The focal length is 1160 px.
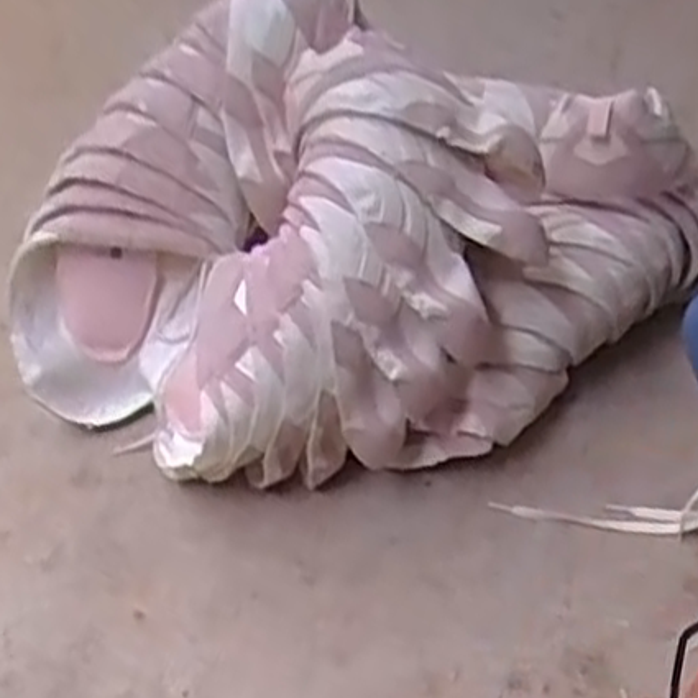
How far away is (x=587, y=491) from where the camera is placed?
36.10 inches

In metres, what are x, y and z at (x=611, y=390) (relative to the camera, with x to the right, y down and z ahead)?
(0.232, 0.036, 1.016)

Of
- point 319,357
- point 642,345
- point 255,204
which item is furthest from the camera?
point 642,345

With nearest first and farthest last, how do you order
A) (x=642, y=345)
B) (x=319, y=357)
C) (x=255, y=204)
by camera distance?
(x=319, y=357) → (x=255, y=204) → (x=642, y=345)

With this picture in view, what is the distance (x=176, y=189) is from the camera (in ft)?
3.121

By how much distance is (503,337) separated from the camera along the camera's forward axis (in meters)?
0.919

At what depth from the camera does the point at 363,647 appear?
836mm

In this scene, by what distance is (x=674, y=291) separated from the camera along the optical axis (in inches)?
41.31

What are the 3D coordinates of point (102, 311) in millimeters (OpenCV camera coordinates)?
(-204, -31, 968)

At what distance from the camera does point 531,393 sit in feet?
3.013

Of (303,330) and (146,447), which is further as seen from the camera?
(146,447)

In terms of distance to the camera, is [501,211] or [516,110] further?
[516,110]

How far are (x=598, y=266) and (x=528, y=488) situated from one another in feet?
0.620

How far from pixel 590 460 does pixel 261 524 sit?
27.0 centimetres

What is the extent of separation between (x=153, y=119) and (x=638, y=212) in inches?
16.14

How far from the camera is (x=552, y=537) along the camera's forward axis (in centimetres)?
89.8

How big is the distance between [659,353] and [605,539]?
225 mm

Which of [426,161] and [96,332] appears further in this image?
[96,332]

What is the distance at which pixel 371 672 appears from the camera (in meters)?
0.824

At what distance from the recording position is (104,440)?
3.253ft

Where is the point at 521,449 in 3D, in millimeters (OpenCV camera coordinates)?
(141, 82, 939)

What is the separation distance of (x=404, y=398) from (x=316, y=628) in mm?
182

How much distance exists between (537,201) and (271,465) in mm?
316
